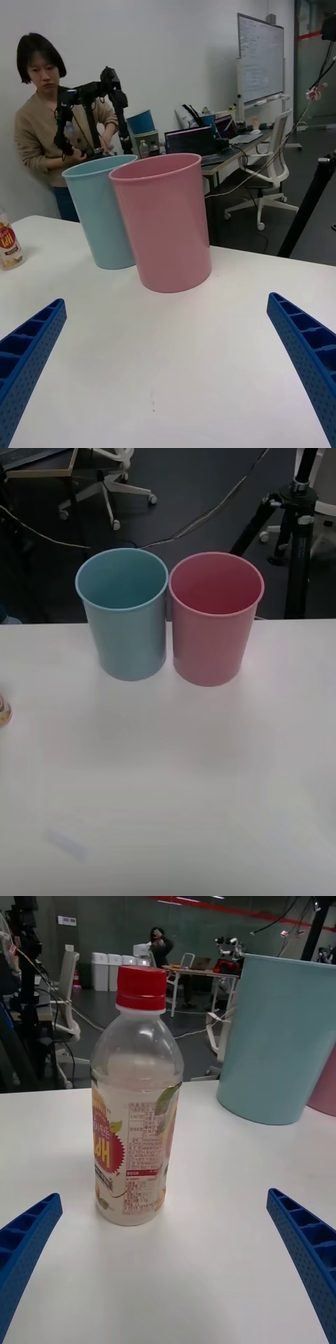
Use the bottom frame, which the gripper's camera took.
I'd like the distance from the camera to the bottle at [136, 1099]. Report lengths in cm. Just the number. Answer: 18.2
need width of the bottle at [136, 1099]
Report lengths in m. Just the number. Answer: 0.063
